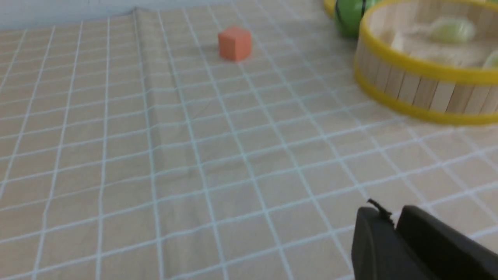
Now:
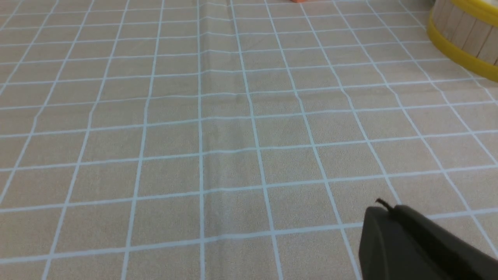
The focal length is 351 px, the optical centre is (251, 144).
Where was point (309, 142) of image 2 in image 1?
[261, 208]
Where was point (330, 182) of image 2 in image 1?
[284, 249]
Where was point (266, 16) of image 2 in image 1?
[208, 79]
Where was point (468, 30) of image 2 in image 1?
[387, 77]
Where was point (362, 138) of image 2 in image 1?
[308, 196]
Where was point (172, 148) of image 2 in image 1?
[130, 237]
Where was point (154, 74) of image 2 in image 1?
[105, 159]
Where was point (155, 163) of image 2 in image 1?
[116, 258]
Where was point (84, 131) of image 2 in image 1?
[39, 234]
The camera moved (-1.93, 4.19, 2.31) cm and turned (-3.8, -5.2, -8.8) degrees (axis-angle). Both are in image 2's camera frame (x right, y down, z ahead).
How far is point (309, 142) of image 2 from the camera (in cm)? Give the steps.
Same point in image 1: (261, 208)
Lens distortion: small
With the camera's turn undone = (261, 208) rotated by (3.8, 5.2, 8.8) degrees = (285, 188)
Disparity in y = 188 - 142 = 46 px
Pixels from centre = 188 - 144 = 44 px
Depth = (focal length * move down - pixels from centre * move ahead) / disparity = (351 * 4.19 - 44 * 2.31) / 46 = (1470.69 - 101.64) / 46 = 1369.05 / 46 = 29.8 cm
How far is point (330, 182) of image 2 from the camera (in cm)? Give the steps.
Same point in image 1: (284, 249)
Lens distortion: small
With the camera's turn undone = (284, 249) rotated by (3.8, 5.2, 8.8) degrees = (301, 231)
Disparity in y = 231 - 182 = 49 px
Pixels from centre = 231 - 144 = 87 px
Depth = (focal length * move down - pixels from centre * move ahead) / disparity = (351 * 4.19 - 87 * 2.31) / 49 = (1470.69 - 200.97) / 49 = 1269.72 / 49 = 25.9 cm
